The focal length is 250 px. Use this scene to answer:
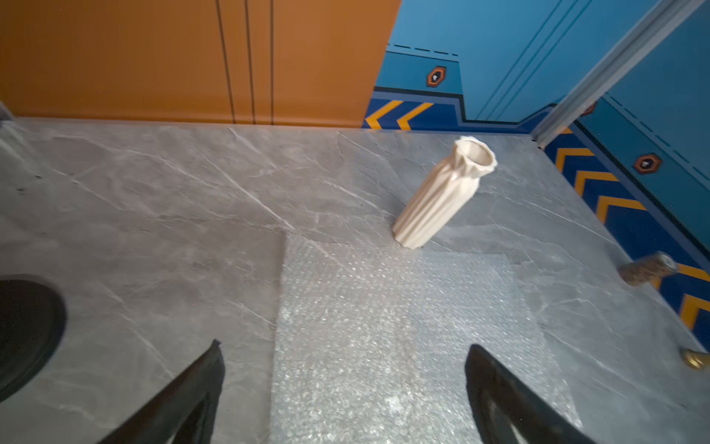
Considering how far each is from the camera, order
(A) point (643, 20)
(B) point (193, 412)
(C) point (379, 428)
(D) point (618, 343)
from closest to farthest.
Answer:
1. (B) point (193, 412)
2. (C) point (379, 428)
3. (D) point (618, 343)
4. (A) point (643, 20)

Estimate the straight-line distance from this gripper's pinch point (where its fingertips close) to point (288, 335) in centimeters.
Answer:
23.8

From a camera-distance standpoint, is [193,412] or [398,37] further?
[398,37]

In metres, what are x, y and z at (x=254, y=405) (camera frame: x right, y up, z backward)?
(-0.101, -0.186, -0.264)

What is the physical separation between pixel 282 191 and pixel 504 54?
0.510 m

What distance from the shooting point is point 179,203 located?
0.358 metres

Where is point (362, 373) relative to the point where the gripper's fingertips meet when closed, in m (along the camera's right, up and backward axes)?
(0.016, -0.127, -0.209)

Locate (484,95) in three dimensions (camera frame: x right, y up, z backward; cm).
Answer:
(31.3, 26.8, -57.6)

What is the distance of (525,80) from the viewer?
567 mm

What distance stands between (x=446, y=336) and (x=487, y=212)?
273 mm

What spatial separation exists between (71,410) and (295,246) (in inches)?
10.21

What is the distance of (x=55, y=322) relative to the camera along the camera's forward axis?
0.248m

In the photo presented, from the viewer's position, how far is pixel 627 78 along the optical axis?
1.986 ft

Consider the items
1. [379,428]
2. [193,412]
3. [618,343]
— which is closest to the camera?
[193,412]

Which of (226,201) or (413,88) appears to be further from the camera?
(413,88)

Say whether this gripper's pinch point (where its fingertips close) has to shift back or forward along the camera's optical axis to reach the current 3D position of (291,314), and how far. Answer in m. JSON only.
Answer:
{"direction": "forward", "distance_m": 0.223}

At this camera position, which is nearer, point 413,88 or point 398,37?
point 398,37

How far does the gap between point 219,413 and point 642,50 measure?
991 mm

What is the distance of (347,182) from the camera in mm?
458

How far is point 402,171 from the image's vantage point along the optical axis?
1.676 feet

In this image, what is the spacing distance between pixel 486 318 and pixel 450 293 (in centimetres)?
6.3

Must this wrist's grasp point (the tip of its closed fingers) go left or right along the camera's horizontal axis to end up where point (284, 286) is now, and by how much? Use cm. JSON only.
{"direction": "left", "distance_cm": 8.8}

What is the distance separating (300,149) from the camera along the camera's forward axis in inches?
18.53

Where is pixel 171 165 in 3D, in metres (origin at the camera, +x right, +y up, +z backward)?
(-0.277, 0.077, -0.385)

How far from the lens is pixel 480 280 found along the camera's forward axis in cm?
41.9

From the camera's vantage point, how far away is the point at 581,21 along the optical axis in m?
0.480

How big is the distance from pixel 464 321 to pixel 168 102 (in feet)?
1.961
